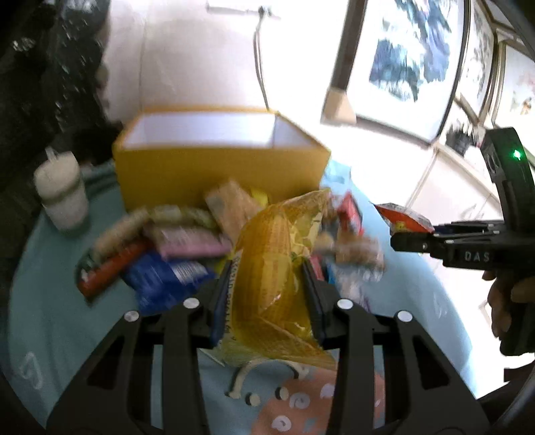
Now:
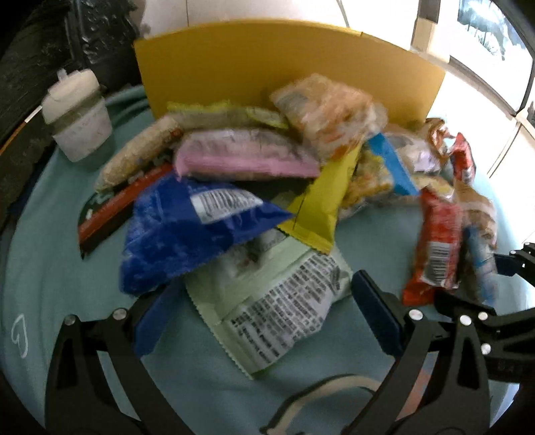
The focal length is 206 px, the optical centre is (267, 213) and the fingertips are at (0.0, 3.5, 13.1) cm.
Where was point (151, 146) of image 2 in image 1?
[130, 232]
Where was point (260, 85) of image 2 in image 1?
[197, 187]
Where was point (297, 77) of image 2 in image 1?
[221, 181]
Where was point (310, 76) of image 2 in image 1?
[228, 182]
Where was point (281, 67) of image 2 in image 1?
[211, 175]
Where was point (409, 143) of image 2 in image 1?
[295, 220]
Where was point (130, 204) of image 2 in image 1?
[120, 269]
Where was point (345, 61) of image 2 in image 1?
[254, 166]
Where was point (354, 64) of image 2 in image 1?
[260, 167]
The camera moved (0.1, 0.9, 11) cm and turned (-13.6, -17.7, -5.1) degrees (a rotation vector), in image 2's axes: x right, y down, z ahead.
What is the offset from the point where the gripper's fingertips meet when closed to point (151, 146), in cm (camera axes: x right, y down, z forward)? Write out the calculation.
Match in image 1: (130, 232)
Lens distortion: too large to triangulate
Depth ≈ 14.3 cm
Right of the camera ≈ -9.5 cm
Down from the camera ≈ -5.4 cm
From the fingertips = (right, down, depth) - fingertips = (-9.5, -5.4, 14.3) - (0.0, 3.5, 13.1) = (-9.5, -8.9, 1.2) cm
Between the fingers? no
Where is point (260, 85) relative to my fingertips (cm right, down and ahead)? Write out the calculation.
Match in image 1: (197, 187)
Lens distortion: too large to triangulate
Depth ≈ 16.0 cm
Right of the camera ≈ -0.6 cm
Down from the camera ≈ -11.5 cm
From the fingertips = (right, down, depth) - fingertips = (-0.6, -11.5, 16.0) - (0.0, 3.5, 13.1) = (-0.6, -15.0, 2.9) cm
Between the fingers? no
